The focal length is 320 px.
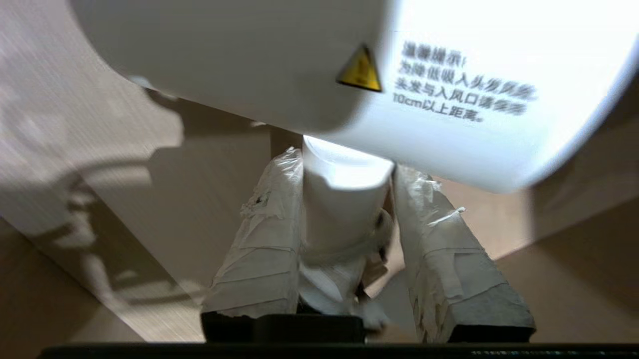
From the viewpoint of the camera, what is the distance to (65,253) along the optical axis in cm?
17.9

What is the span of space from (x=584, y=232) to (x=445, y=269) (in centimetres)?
22.1

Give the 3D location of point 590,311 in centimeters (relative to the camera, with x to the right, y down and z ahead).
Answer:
(16.7, 8.1, 19.6)

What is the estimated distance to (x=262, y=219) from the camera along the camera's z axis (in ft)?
0.308

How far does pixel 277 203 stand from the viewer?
0.098 metres

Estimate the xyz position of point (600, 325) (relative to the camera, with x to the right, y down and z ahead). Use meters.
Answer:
(0.167, 0.087, 0.190)

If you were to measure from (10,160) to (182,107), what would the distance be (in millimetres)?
86

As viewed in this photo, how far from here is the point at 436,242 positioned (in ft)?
0.293

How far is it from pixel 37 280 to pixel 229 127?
129mm

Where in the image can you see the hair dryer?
(260, 64)

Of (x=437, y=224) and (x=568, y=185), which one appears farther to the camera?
(x=568, y=185)

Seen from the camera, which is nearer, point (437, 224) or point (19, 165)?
point (437, 224)

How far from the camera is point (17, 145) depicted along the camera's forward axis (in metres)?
0.151

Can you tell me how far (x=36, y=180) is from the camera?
15.9 centimetres

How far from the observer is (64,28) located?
0.441 ft

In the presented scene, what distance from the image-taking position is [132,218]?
0.179m

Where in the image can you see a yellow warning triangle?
(360,71)
